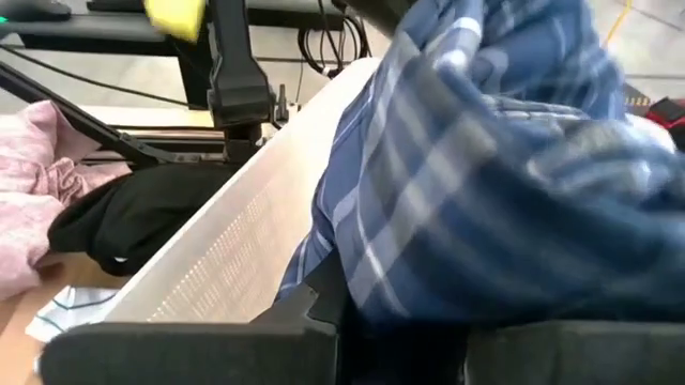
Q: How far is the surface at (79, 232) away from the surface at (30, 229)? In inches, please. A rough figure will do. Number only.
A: 3
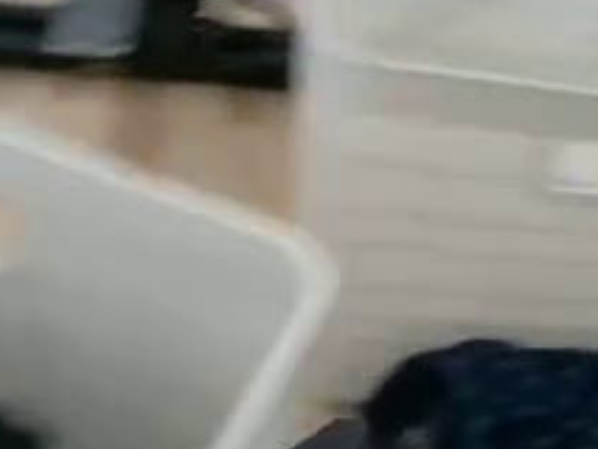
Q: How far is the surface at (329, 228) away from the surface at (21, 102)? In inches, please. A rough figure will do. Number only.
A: 13
